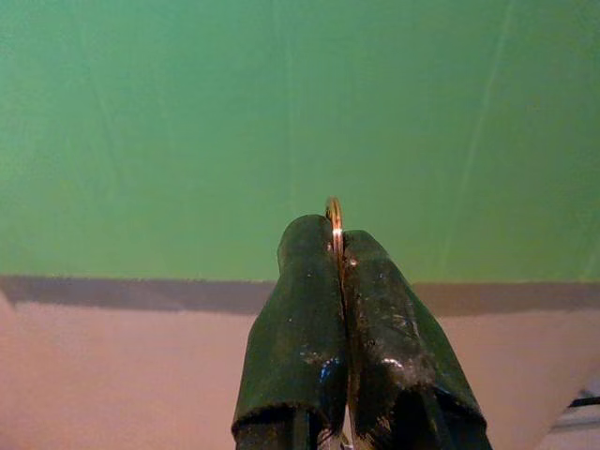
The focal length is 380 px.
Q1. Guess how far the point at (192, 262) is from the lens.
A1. 33.9 cm

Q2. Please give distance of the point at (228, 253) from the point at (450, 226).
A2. 19.1 cm

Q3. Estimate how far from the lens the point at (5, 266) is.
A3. 34.2 cm

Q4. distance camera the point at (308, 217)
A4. 9.7 cm

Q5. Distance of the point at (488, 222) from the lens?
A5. 31.5 cm

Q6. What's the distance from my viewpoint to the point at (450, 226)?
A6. 31.6 cm

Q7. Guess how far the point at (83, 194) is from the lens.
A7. 29.9 cm

